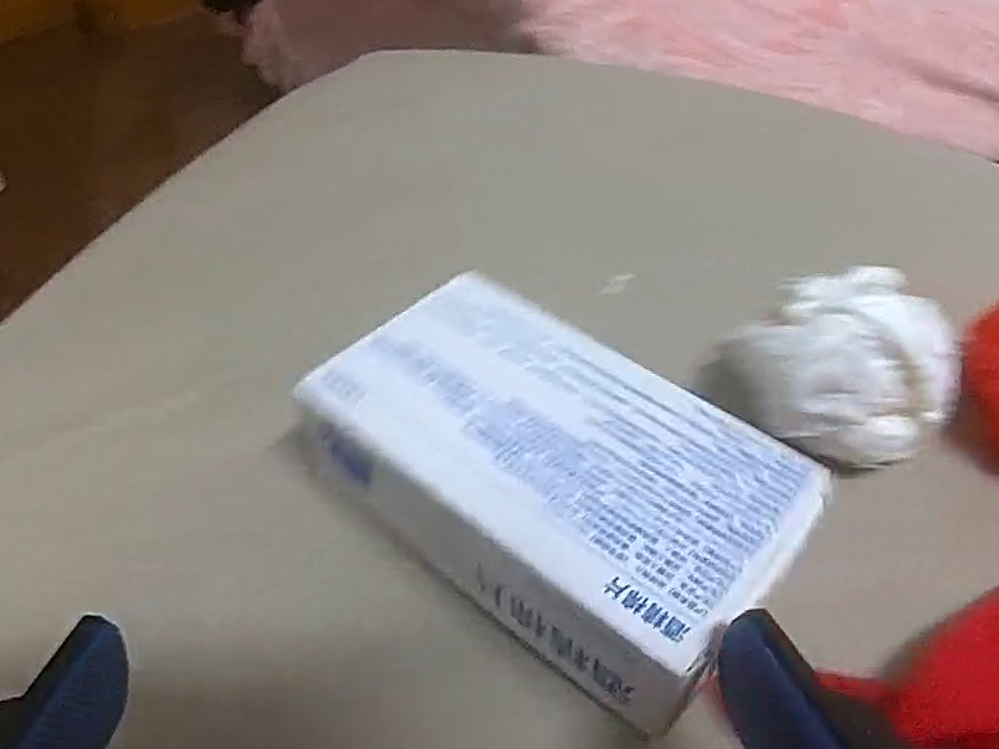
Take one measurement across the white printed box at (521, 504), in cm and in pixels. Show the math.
Physical size ≈ 6.0 cm
Edges: (457, 591), (630, 359)
Apparent size = √((630 - 457)² + (591 - 359)²) = 289 px
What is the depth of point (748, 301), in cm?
22.8
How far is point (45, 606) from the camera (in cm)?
16.1
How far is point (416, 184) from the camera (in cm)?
29.5
